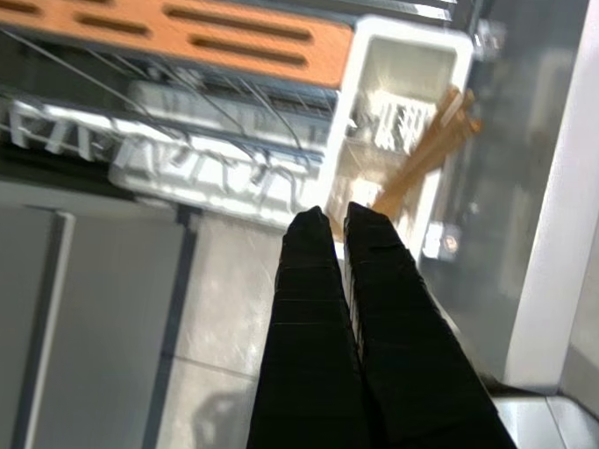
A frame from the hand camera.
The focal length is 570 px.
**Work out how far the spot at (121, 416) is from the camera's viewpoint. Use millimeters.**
812 millimeters.

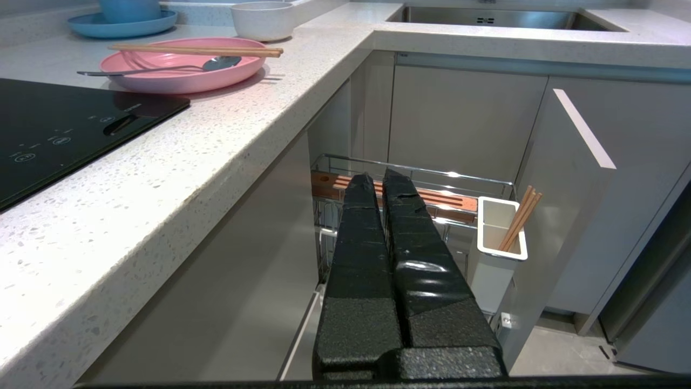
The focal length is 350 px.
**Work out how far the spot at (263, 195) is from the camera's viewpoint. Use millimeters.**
383 millimeters.

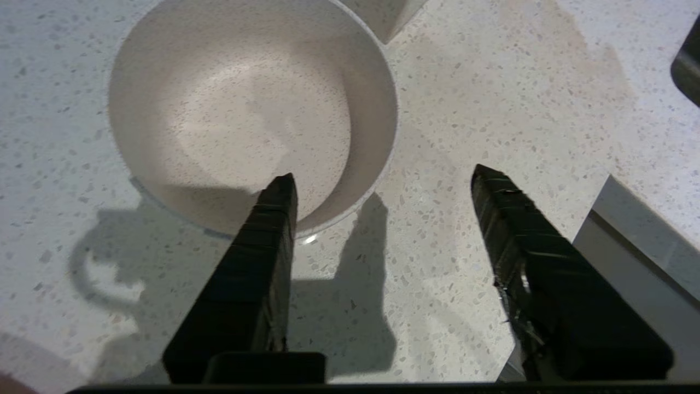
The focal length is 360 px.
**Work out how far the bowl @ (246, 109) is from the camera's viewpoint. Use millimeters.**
198 millimeters.

